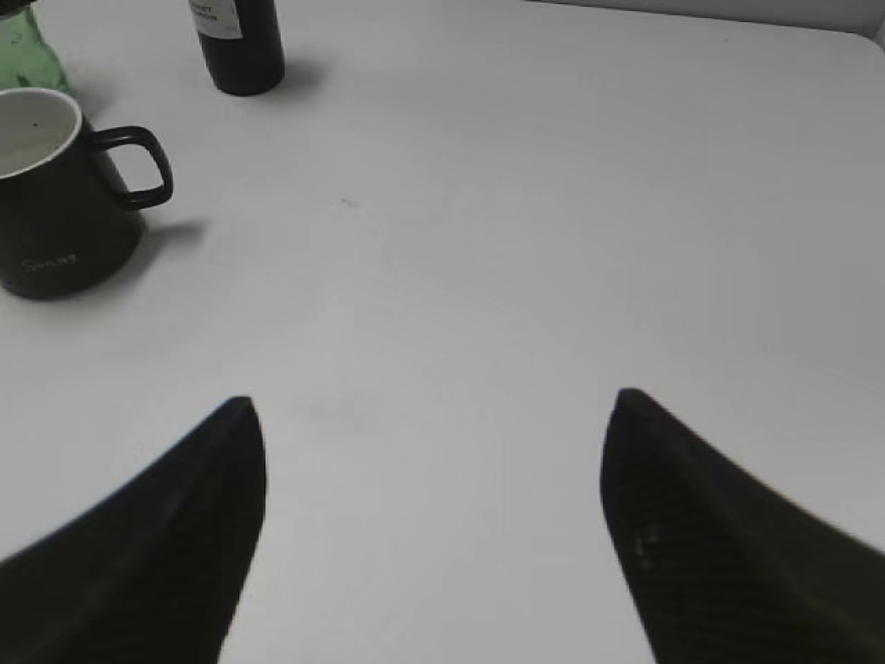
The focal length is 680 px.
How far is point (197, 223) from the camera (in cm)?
43.5
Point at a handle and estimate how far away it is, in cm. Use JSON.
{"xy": [108, 139], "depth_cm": 37.5}
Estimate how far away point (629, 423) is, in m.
0.11
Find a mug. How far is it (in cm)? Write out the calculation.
Position in the image: (72, 227)
Endpoints: (86, 121), (86, 287)
Apparent span = 287 − 121 = 166 px
Real span ≈ 9.3 cm
Distance from the camera = focal length × real span ÷ apparent span = 680 × 9.3 ÷ 166 = 38.1 cm
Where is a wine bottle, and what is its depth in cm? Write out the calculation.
Position in the image: (238, 31)
Endpoints: (203, 50), (280, 37)
Apparent span = √((280 − 203)² + (50 − 37)²) = 78 px
Real span ≈ 5.6 cm
Distance from the camera = focal length × real span ÷ apparent span = 680 × 5.6 ÷ 78 = 48.8 cm
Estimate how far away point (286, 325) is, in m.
0.39
